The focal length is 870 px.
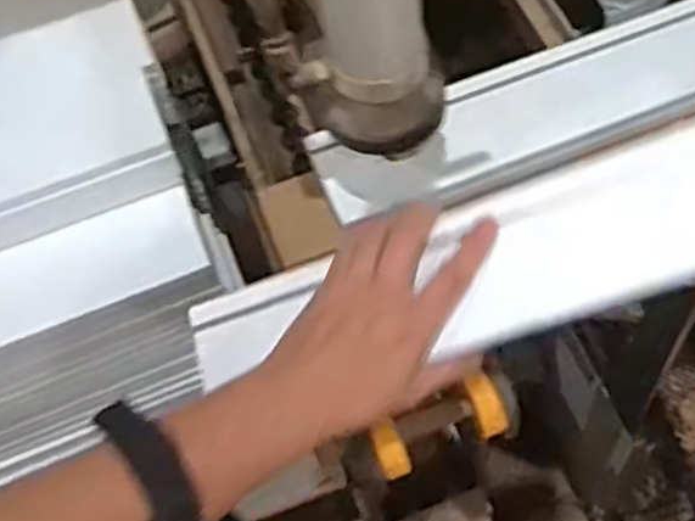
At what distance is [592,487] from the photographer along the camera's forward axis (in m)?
1.290

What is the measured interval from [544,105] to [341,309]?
0.239 meters

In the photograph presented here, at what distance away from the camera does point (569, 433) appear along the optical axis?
4.261 ft

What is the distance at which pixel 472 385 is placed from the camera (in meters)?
0.559

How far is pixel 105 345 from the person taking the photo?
27.53 inches

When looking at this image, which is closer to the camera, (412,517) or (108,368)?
(108,368)

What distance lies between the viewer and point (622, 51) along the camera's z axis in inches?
24.51

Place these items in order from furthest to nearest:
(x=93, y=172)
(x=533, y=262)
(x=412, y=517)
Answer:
(x=412, y=517)
(x=93, y=172)
(x=533, y=262)

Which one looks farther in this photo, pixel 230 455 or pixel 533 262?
pixel 533 262

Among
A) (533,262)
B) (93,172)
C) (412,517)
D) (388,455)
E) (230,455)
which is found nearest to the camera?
(230,455)

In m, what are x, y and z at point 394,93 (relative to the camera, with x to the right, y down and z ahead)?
(0.028, -0.097, 0.508)

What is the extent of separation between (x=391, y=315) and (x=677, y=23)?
13.28 inches

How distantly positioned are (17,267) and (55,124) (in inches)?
4.34

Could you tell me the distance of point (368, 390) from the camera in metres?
0.465

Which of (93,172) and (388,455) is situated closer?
(388,455)

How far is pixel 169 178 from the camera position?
2.241 feet

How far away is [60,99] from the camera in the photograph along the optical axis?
26.91 inches

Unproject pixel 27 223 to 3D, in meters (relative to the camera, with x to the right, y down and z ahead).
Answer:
(-0.237, -0.028, 0.678)

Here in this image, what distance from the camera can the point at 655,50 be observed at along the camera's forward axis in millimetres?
617

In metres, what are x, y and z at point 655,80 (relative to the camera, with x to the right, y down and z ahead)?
(0.221, -0.129, 0.610)

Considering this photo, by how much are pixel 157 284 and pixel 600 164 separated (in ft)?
1.130

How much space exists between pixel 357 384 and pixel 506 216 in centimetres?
13.4

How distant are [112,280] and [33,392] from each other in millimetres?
127
